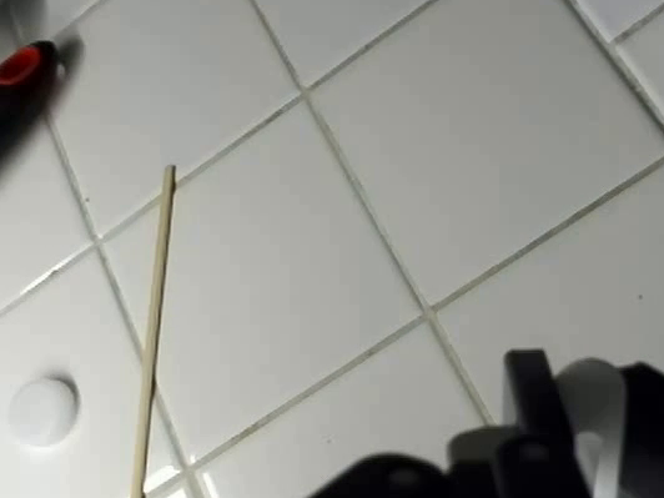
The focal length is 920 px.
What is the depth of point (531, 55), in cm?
34.1
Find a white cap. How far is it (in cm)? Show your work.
Pixel: (44, 411)
Endpoints: (34, 380), (56, 444)
Span in pixels = sqrt((56 - 34)**2 + (444 - 380)**2) = 68 px
Physical span ~ 2.9 cm
Distance = focal length * physical span / span in pixels = 920 * 2.9 / 68 = 39.2 cm
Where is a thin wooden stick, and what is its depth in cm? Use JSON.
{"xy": [149, 382], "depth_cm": 36.6}
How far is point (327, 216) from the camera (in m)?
0.36
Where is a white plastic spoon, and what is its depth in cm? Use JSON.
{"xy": [598, 390], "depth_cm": 14.9}
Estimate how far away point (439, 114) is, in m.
0.35
